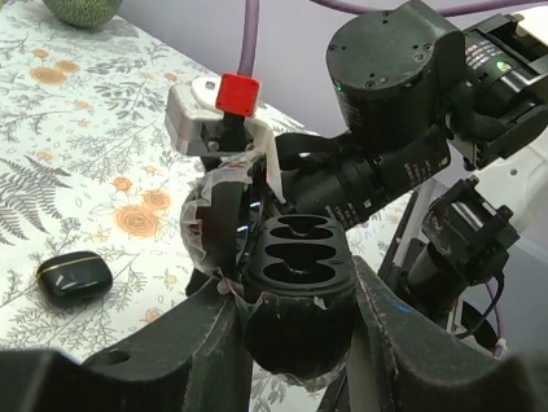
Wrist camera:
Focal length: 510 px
Estimate how far from the lens the surface at (80, 341) is. In cm, please. Format: JSON

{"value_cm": 38.8}

Estimate how far from the lens the surface at (263, 343) is. In cm, please. Format: JSON

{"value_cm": 9.4}

Estimate how far from the lens the surface at (522, 220) is. In cm, please. Format: JSON

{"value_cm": 46.9}

Estimate how far from the lens the surface at (244, 264) is. In cm, please. Format: JSON

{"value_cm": 10.8}

Estimate how far from the lens the surface at (546, 323) is. In cm, please. Format: JSON

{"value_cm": 63.8}

Estimate how far from the lens the surface at (354, 274) is. In cm, please. Format: JSON

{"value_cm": 11.4}

how far away is the surface at (546, 323) from the surface at (354, 274)
In cm, please. Format: JSON

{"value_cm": 63.8}

